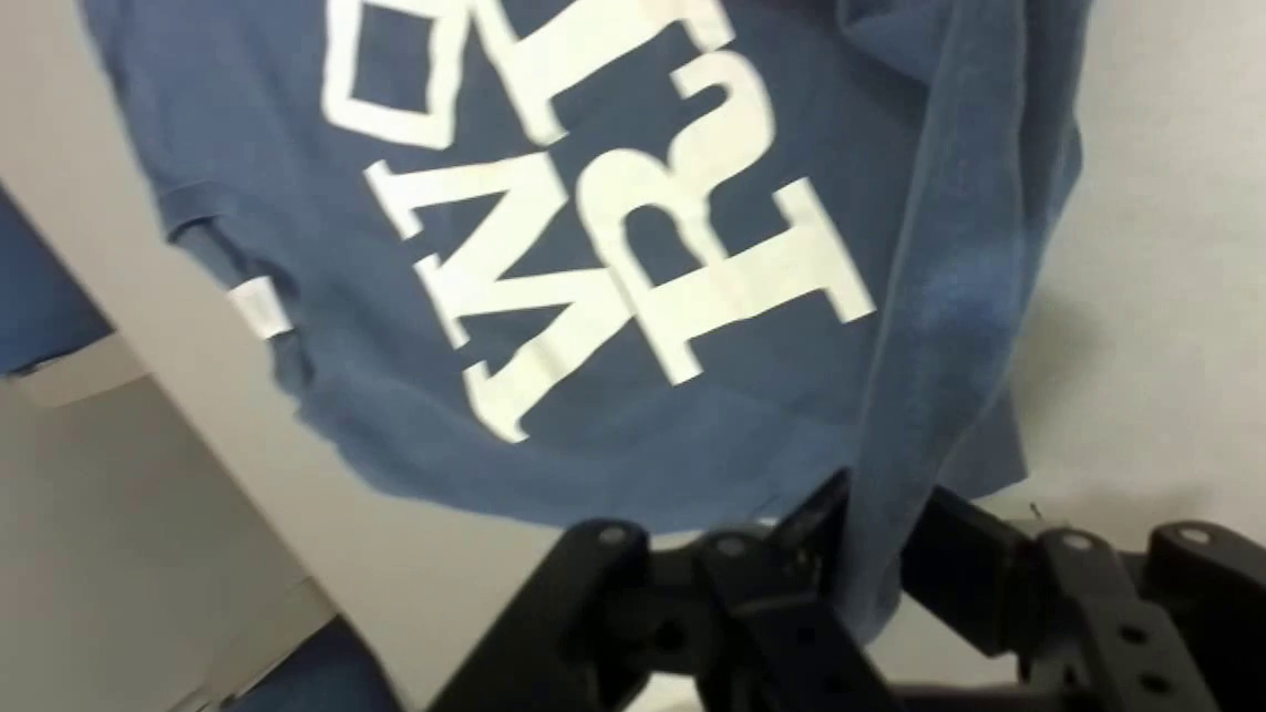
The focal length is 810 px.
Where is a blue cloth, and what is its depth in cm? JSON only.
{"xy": [642, 230], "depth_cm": 37.4}
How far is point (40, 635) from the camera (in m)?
1.263
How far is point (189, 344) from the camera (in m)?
0.530
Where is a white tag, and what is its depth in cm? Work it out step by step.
Pixel: (253, 295)
Edges: (246, 281), (273, 336)
Apparent span = sqrt((273 - 246)**2 + (336 - 281)**2) = 61 px
Actual span ~ 3.3 cm
Depth = focal length * actual span / apparent span = 810 * 3.3 / 61 = 43.8 cm
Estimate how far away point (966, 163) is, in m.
0.139
